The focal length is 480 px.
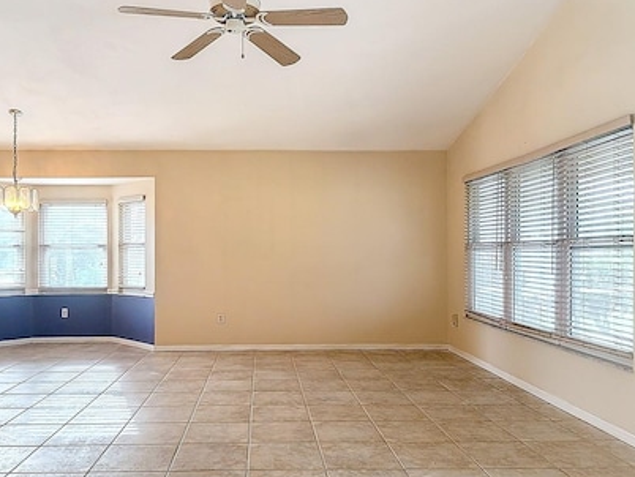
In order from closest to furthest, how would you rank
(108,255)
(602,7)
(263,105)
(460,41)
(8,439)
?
(8,439) < (602,7) < (460,41) < (263,105) < (108,255)

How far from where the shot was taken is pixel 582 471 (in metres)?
3.01

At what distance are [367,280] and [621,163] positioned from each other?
337cm

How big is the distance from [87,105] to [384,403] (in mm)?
4258

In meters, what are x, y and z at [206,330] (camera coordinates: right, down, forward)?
(-1.48, 1.21, 6.18)

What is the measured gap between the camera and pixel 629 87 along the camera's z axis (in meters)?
3.52

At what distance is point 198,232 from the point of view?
6.18 m

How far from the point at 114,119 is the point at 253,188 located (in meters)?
1.90

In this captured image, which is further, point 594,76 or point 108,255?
point 108,255

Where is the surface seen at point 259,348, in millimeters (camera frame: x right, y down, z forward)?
(-780, 1441, 6263)

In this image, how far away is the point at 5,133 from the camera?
5.57 m

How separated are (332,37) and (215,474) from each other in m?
3.51

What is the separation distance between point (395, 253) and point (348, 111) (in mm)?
2020

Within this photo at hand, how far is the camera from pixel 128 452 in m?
3.03

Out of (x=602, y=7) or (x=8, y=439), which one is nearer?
(x=8, y=439)

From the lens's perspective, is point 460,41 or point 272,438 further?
point 460,41

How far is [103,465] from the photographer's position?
2.84m

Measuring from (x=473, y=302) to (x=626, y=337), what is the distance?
237 cm

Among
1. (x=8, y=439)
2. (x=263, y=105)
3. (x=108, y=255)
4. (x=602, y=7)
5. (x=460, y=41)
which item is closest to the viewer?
(x=8, y=439)

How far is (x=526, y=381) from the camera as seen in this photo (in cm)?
469

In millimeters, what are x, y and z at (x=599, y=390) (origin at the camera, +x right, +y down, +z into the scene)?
(2047, 1123, 3755)

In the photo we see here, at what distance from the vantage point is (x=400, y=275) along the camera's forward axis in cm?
649

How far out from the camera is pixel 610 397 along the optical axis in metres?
3.65
